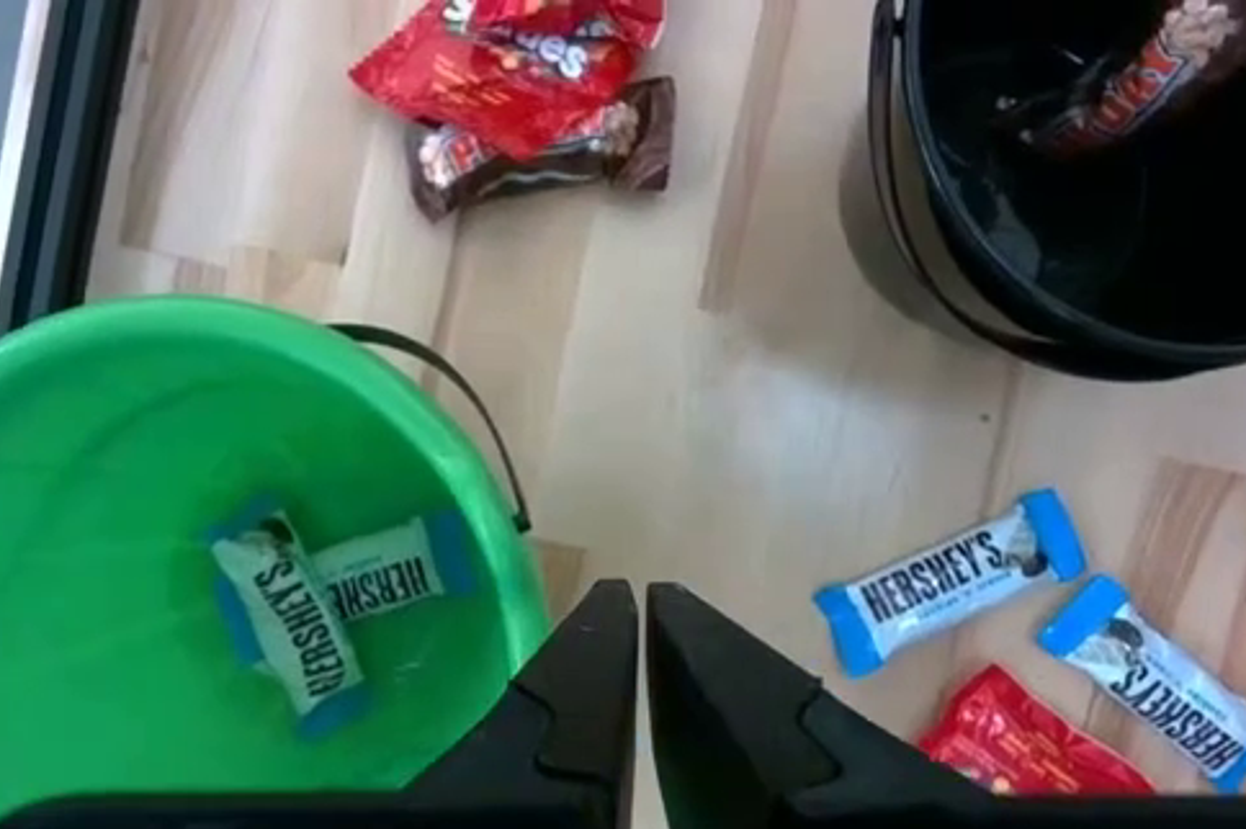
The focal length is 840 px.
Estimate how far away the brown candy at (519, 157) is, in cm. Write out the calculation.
Actual size ~ 9.5 cm
Opposite edges: (410, 176), (674, 132)
Apparent size = sqrt((674 - 410)**2 + (176 - 132)**2) = 268 px
Distance from the camera = focal length * actual size / apparent size = 840 * 9.5 / 268 = 29.8 cm
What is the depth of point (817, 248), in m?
0.306
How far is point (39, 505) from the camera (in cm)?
22.7
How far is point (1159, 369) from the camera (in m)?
0.207
